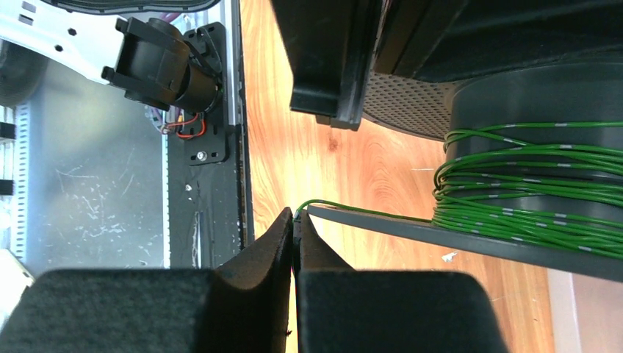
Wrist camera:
Operator: Depth estimate for pixel (402, 161), please.
Robot: Approximately 13.6 in
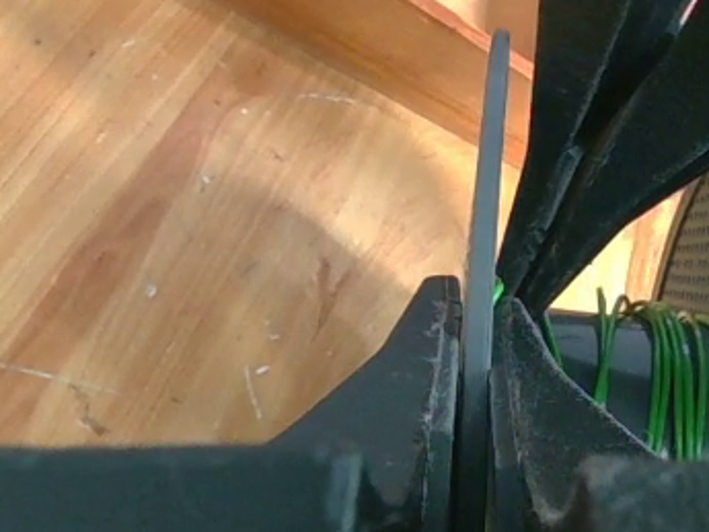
Operator: Depth estimate for pixel (1, 331), please.
Robot: Approximately 9.0 in
